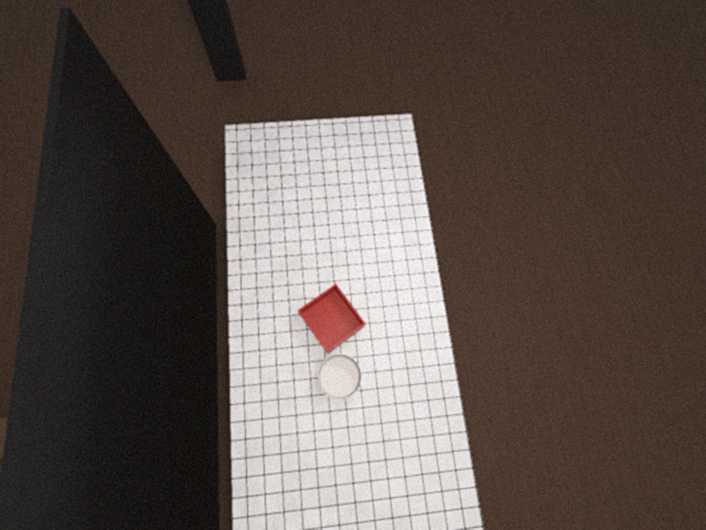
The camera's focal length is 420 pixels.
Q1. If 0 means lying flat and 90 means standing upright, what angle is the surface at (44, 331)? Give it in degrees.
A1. 90 degrees.

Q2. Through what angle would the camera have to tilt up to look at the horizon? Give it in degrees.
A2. 72 degrees.

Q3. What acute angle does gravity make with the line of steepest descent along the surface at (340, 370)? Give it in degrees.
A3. 90 degrees.

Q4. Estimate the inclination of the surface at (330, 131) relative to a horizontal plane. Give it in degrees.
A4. 0 degrees.

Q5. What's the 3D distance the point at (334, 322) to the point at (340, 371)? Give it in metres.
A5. 0.131 meters.

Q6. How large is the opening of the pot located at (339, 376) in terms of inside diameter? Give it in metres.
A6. 0.110 meters.

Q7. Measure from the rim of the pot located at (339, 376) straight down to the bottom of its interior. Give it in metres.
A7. 0.042 meters.

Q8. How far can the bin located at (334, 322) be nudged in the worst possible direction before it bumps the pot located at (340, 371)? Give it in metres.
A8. 0.011 meters.

